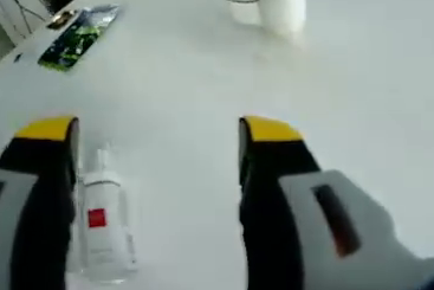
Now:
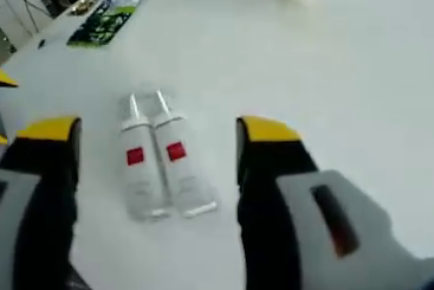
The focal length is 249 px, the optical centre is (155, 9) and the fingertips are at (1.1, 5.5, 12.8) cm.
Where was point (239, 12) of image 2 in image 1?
[215, 44]
